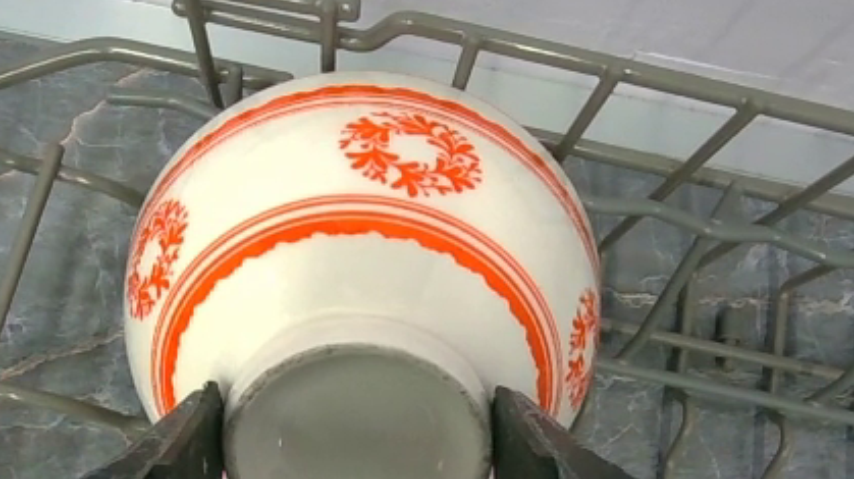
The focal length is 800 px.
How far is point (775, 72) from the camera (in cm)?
24.8
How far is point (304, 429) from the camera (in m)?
0.134
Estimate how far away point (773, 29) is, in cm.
23.2
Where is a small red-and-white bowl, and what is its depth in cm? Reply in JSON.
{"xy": [353, 239], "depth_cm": 13.9}
